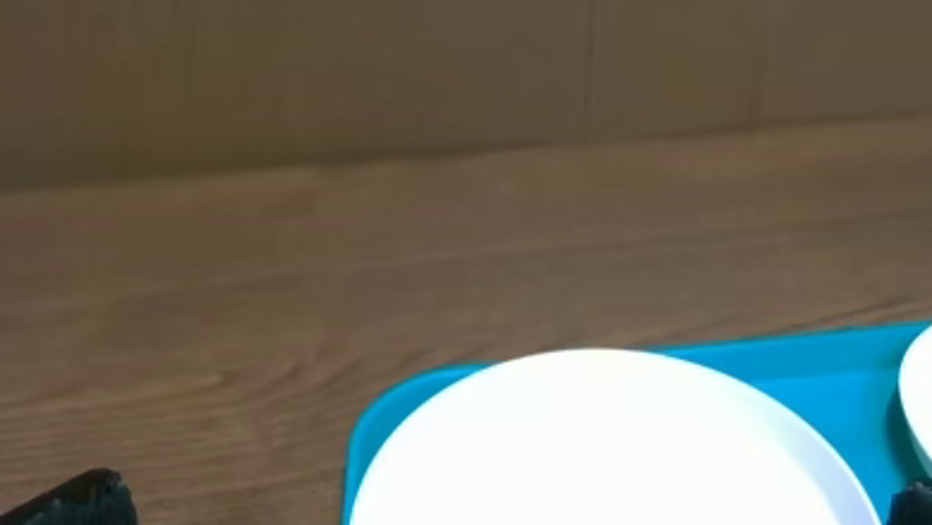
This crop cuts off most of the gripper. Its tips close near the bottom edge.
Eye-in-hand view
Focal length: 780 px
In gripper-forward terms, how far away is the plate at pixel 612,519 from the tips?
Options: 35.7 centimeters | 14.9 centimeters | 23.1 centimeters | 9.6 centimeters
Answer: 14.9 centimeters
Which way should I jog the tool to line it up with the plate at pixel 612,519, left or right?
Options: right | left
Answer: right
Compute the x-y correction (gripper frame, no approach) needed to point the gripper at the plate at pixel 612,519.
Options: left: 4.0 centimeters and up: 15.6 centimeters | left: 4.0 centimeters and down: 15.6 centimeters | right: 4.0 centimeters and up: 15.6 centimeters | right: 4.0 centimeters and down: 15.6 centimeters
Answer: right: 4.0 centimeters and down: 15.6 centimeters
